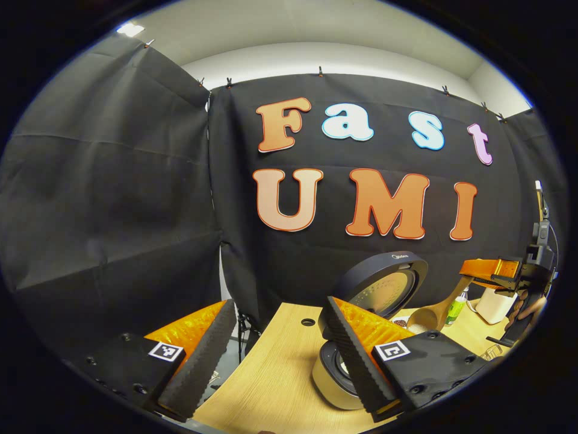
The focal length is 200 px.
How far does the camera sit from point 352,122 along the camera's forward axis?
30.67 inches

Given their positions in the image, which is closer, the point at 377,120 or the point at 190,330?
the point at 190,330

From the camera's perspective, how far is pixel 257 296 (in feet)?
3.570

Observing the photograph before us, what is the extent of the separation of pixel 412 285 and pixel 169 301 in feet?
2.610

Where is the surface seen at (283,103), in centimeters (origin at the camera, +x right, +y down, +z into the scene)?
(-1.6, -67.0, 84.9)

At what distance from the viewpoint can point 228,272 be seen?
1011 millimetres

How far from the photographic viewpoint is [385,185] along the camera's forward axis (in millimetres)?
759

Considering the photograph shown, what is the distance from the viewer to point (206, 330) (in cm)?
9.2

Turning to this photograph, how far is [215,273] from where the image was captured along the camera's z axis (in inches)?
36.81

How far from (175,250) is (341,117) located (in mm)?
993

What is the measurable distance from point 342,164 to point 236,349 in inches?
62.15

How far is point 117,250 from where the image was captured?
0.389 m

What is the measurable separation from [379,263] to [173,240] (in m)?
0.706

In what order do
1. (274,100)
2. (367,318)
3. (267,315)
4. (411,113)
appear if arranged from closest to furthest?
(367,318) → (411,113) → (274,100) → (267,315)

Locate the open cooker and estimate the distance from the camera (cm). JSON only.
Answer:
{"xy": [380, 291], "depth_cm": 34.0}

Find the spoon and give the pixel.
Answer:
(437,308)

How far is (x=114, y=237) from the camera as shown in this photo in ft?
1.270

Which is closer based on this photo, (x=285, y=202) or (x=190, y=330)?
(x=190, y=330)

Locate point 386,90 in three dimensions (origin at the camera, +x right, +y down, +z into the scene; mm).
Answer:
(531, -758, 712)
